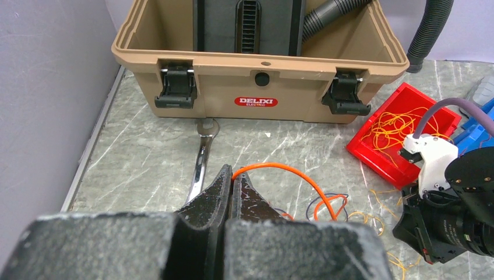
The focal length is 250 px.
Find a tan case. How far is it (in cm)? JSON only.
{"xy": [355, 46], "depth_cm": 51.8}
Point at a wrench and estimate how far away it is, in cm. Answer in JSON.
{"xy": [208, 126], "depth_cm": 50.2}
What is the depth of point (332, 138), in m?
0.511
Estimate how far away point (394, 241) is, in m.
0.410
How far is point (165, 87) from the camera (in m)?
0.382
